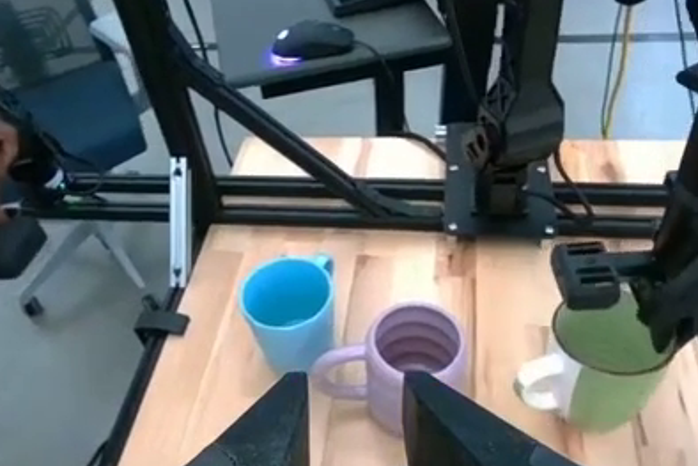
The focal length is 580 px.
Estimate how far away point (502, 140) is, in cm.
57.5
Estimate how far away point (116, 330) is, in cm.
173.0
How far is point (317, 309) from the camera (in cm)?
58.1
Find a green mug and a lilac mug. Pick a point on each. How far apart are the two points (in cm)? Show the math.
Green mug: at (592, 380), depth ≈ 44.9 cm
Lilac mug: at (415, 337), depth ≈ 51.4 cm
Offset in the image plane ≈ 13.1 cm
Depth offset = 51.4 − 44.9 = 6.5 cm
Straight-line distance = √(offset in the image plane² + depth offset²) = √(13.1² + 6.5²) = 14.6 cm
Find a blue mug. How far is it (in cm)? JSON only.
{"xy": [286, 289], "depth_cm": 58.2}
